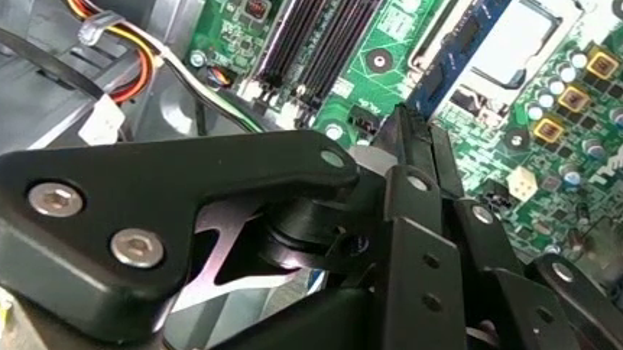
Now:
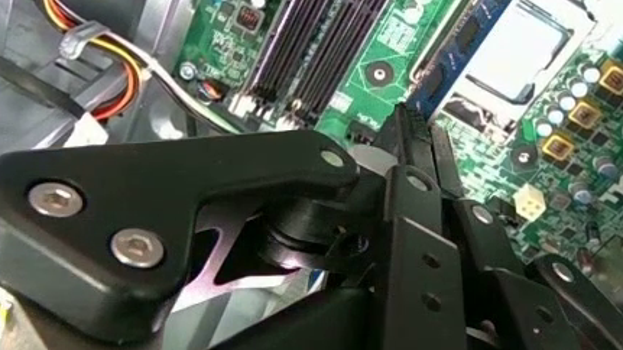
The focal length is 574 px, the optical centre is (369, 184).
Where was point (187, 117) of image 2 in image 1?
[196, 103]
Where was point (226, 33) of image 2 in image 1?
[234, 23]
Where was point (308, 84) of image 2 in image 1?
[312, 71]
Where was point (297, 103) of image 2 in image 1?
[301, 89]
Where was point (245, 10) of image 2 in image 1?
[252, 0]
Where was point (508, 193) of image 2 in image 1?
[501, 175]
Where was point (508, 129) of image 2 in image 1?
[501, 113]
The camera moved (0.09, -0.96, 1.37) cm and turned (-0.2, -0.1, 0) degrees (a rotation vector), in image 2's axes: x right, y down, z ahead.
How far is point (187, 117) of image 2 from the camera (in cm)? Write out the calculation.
In image 1: (196, 103)
Lens distortion: small
Without the rotation = (196, 103) rotated by (0.2, 0.1, 0) degrees = (197, 101)
Shift in y = 101 − 117 = -16 px
Pixels from centre = 101 − 184 = -83 px
Depth = (focal length × move down − pixels from centre × move ahead) / shift = (574 × (-0.96) − (-83) × 1.37) / (-16) = (-551.04 − (-113.71)) / (-16) = -437.33 / (-16) = 27.3 cm
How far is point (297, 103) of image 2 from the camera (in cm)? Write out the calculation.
In image 1: (301, 89)
Lens distortion: small
Without the rotation = (301, 89) rotated by (0.2, 0.1, 0) degrees = (302, 87)
Shift in y = 87 − 103 = -16 px
Pixels from centre = 87 − 184 = -97 px
Depth = (focal length × move down − pixels from centre × move ahead) / shift = (574 × (-0.96) − (-97) × 1.37) / (-16) = (-551.04 − (-132.89)) / (-16) = -418.15 / (-16) = 26.1 cm
